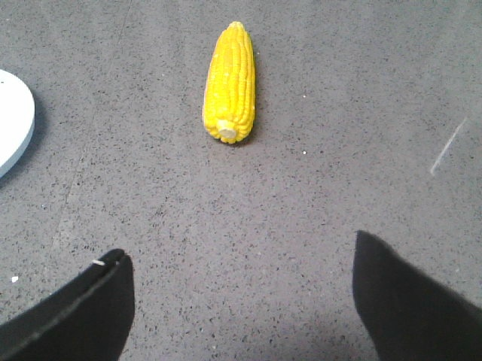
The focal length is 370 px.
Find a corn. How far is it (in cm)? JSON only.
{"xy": [228, 108], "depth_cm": 34.7}
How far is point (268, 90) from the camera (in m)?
0.427
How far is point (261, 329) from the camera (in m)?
0.275
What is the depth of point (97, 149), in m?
0.371
